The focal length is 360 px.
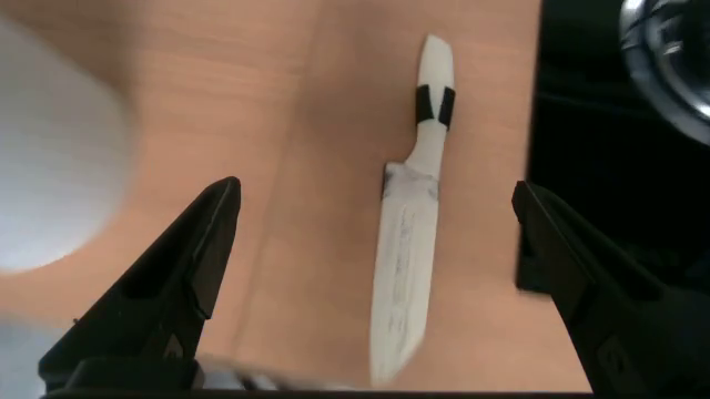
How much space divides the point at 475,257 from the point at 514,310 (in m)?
0.046

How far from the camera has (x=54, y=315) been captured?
0.259m

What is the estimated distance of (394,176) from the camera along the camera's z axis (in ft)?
0.918

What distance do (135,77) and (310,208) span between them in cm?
20.0

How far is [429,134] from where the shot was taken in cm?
28.3

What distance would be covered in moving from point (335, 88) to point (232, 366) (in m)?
0.235

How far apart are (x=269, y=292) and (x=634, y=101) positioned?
345mm

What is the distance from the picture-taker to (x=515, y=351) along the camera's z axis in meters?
0.255

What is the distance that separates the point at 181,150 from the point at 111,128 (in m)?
0.054

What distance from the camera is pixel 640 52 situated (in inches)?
12.34

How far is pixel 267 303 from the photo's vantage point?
0.869 ft

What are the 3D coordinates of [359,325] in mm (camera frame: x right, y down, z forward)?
(5, 90, 260)

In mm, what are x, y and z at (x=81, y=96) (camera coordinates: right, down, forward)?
(-204, -78, 269)

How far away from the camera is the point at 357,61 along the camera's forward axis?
32.5 cm

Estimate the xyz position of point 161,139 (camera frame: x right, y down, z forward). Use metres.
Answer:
(-0.161, -0.051, 0.301)

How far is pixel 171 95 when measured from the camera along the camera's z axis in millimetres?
313

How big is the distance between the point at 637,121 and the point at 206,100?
369mm

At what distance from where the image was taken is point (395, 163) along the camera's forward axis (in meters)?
0.296
